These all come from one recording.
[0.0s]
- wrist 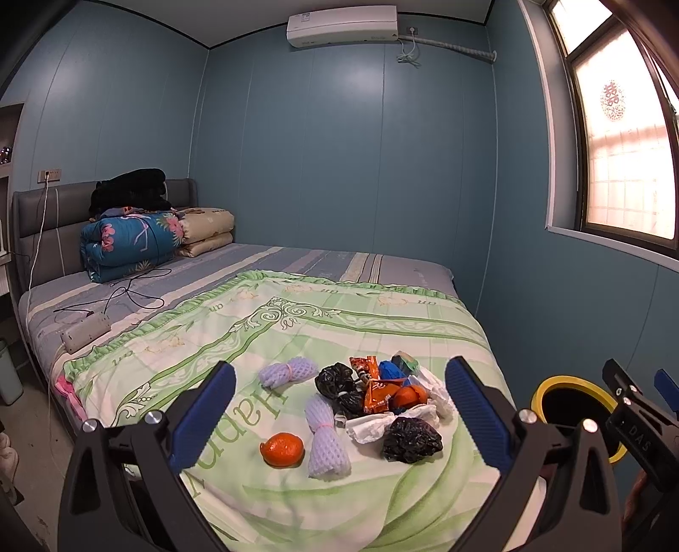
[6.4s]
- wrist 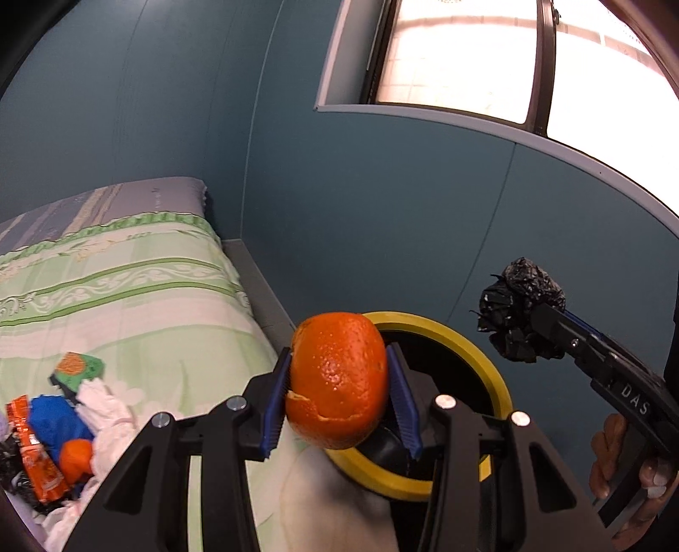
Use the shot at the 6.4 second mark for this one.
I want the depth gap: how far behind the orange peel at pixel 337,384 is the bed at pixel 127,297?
Approximately 8.7 inches

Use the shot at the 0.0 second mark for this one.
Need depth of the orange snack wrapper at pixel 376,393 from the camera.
Approximately 15.1 inches

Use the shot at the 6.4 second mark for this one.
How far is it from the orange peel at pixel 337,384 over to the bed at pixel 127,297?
Approximately 15.7 inches

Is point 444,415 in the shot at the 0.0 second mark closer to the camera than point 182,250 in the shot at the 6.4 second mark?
Yes

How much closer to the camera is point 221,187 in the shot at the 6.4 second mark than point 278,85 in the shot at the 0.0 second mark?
9.3 inches

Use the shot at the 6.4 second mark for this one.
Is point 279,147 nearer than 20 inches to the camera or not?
No

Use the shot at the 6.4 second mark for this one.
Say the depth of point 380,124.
Approximately 20.6 inches

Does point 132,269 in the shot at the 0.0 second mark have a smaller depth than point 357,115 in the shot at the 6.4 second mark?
No

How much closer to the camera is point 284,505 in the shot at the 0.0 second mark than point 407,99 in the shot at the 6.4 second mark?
16.1 inches

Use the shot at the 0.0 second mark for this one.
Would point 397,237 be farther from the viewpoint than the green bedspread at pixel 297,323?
Yes

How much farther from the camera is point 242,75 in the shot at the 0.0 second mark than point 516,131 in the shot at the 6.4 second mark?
54.5 inches

